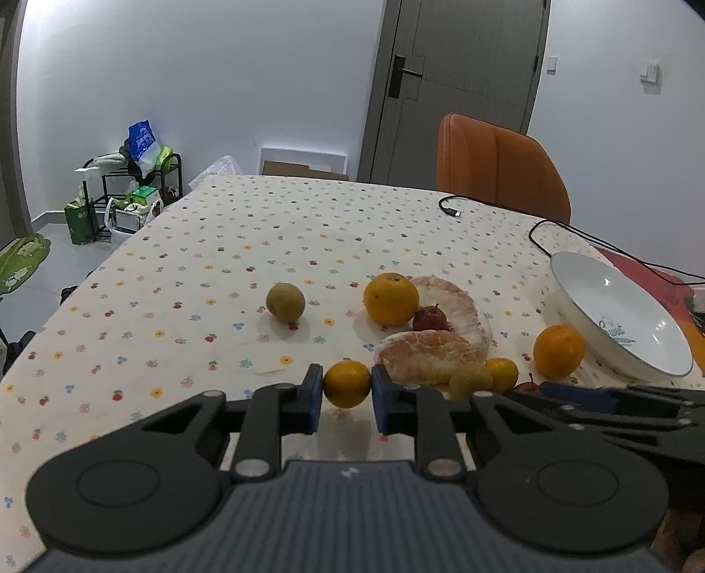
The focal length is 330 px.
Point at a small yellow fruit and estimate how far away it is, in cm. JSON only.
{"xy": [285, 299], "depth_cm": 21.2}
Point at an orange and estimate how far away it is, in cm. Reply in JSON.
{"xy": [390, 299], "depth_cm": 22.1}
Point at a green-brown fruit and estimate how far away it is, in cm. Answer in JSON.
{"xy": [473, 377], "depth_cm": 17.2}
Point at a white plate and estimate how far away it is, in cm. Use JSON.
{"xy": [622, 323], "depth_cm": 28.1}
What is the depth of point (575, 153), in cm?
109.8
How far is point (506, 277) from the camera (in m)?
0.323
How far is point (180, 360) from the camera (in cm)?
17.8
